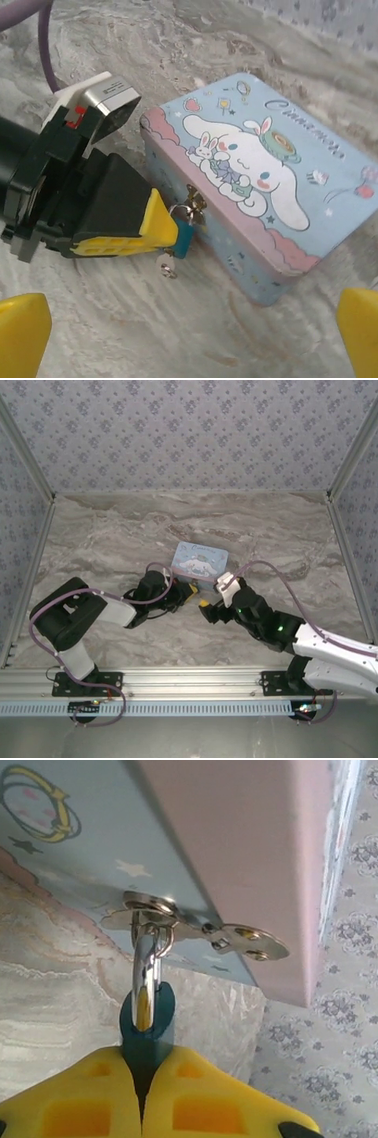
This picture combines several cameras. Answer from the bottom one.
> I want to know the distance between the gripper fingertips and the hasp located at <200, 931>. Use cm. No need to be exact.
3
